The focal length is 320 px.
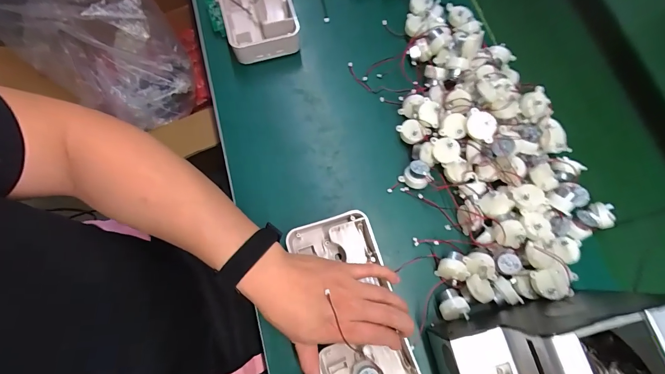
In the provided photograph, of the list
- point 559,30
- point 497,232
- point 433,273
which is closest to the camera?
point 497,232

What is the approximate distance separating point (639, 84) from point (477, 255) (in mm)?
706

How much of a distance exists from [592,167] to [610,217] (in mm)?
557

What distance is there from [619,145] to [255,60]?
89.2cm

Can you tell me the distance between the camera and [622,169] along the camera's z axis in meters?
0.796

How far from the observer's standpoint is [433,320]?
0.383 metres

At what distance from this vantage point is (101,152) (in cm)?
28.0

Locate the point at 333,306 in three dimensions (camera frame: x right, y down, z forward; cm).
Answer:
(0.1, 11.6, 30.7)

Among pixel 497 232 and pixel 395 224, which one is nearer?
pixel 497 232

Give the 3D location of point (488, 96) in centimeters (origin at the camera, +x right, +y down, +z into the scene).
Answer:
(20.2, -11.7, 41.2)

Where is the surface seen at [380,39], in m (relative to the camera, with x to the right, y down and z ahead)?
(0.073, -0.228, 0.489)

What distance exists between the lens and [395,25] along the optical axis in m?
0.487

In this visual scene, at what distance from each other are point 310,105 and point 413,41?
0.572 ft

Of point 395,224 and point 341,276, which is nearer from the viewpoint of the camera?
point 341,276

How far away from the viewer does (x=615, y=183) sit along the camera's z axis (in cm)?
80.3

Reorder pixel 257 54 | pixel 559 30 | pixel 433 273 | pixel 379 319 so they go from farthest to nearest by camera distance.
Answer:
pixel 559 30 → pixel 257 54 → pixel 433 273 → pixel 379 319

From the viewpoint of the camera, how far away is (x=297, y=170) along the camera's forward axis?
432 mm

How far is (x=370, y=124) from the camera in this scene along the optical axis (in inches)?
17.91

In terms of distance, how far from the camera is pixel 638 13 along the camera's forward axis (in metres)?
0.654

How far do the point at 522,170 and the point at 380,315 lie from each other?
0.242 meters

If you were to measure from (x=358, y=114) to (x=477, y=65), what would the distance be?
0.182 m

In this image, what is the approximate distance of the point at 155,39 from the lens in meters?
0.832

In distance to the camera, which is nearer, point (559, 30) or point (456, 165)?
point (456, 165)
